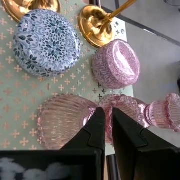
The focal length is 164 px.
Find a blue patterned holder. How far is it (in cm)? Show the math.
Location: (47, 42)
Endpoints: (13, 43), (80, 43)
Size in pixels = 80 - 13 = 67 px
Actual size ≈ 6.2 cm
Depth = focal length × actual size / size in pixels = 164 × 6.2 / 67 = 15.2 cm
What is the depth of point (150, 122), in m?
0.166
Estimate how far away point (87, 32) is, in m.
0.225
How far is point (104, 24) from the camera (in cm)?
23.2
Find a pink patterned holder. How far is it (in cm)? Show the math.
Location: (117, 63)
Endpoints: (103, 45), (126, 85)
Size in pixels = √((126 - 103)² + (85 - 45)²) = 46 px
Actual size ≈ 5.7 cm
Depth = focal length × actual size / size in pixels = 164 × 5.7 / 46 = 20.3 cm
